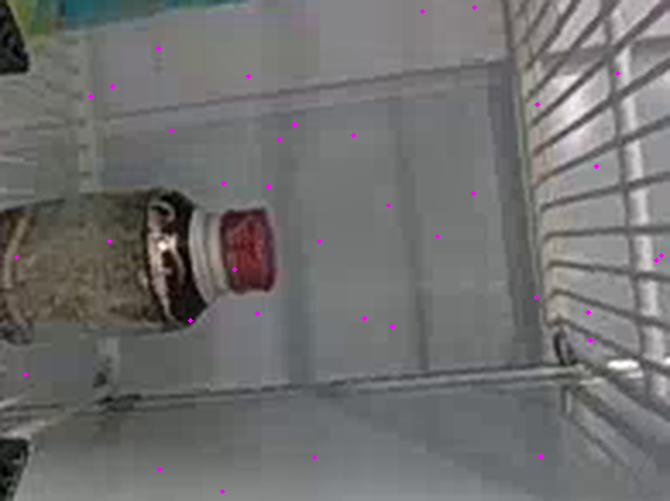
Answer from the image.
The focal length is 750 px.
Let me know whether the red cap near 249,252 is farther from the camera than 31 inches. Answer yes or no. No
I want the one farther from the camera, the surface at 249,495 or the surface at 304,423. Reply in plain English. Of the pair the surface at 249,495 and the surface at 304,423, the one farther out is the surface at 304,423.
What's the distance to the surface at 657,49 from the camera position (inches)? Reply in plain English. The distance between the camera and the surface at 657,49 comes out to 18.4 inches.
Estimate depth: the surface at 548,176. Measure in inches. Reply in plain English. Seen from the camera, the surface at 548,176 lies at a depth of 17.0 inches.
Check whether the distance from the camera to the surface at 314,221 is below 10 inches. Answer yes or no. No
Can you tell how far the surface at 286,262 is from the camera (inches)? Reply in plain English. Along the camera's viewing axis, the surface at 286,262 is 19.4 inches out.
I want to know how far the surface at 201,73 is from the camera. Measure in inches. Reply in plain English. The photo places the surface at 201,73 at a depth of 19.0 inches.
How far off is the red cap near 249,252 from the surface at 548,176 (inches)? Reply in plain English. The segment joining the surface at 548,176 and the red cap near 249,252 has a length of 7.7 inches.
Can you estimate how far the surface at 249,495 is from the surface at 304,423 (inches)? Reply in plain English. A straight line from the surface at 304,423 to the surface at 249,495 would be 4.3 inches long.
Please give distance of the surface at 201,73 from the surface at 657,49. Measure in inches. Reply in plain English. The surface at 201,73 and the surface at 657,49 sit about 11.2 inches from each other.
